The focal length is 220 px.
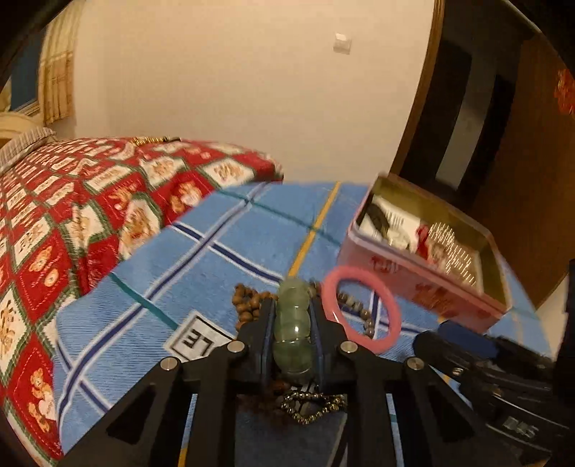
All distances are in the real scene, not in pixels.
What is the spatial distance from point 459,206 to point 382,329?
10.132 ft

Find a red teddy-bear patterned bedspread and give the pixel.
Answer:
(71, 215)

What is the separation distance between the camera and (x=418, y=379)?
2.26 inches

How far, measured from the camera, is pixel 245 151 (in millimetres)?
476

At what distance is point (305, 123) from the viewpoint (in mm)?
1116

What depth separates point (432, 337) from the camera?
10.5 centimetres

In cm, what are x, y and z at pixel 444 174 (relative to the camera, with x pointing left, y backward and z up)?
(-211.8, -238.2, 101.4)

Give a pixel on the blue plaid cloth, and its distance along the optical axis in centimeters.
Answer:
[222, 259], 18.0 centimeters

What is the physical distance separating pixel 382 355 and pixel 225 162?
369 millimetres

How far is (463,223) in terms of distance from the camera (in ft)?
0.801

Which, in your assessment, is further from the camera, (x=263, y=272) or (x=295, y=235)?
(x=295, y=235)

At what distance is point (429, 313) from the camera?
180 mm

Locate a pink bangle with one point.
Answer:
[361, 308]

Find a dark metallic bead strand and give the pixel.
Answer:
(312, 401)

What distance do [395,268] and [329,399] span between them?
0.394 feet

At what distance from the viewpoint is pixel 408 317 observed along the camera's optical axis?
174 millimetres

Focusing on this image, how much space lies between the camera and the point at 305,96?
1011mm

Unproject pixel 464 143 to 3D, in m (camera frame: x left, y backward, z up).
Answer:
(-2.302, -1.981, 1.378)

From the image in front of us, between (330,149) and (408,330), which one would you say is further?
(330,149)

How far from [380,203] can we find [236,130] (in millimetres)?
1242

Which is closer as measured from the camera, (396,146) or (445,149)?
(396,146)
